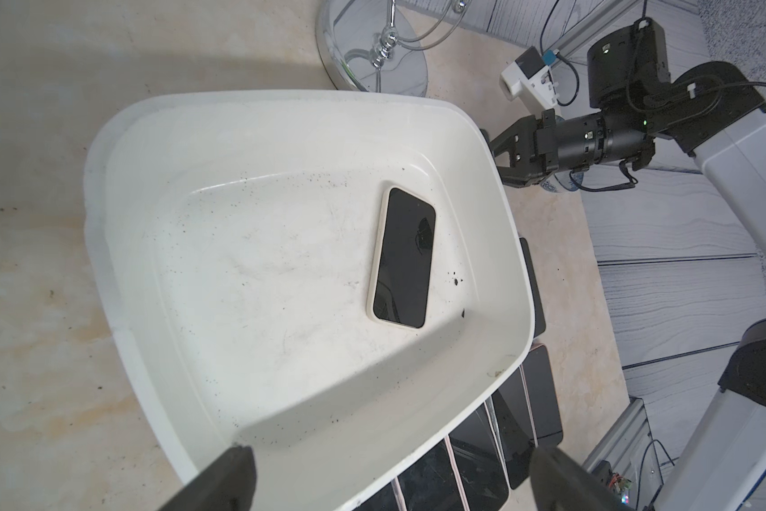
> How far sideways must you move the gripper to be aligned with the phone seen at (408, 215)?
right 3.1 cm
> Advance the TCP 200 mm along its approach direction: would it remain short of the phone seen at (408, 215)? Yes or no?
yes
